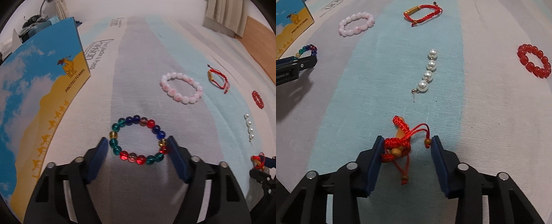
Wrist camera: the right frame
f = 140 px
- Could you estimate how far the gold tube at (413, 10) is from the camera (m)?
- 0.198 metres
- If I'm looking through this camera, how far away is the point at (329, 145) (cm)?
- 12.4 centimetres
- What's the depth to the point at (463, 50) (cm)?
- 16.1 centimetres
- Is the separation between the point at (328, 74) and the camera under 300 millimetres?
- yes
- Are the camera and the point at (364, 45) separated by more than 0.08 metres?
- yes
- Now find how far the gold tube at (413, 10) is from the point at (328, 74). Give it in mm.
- 175 millimetres
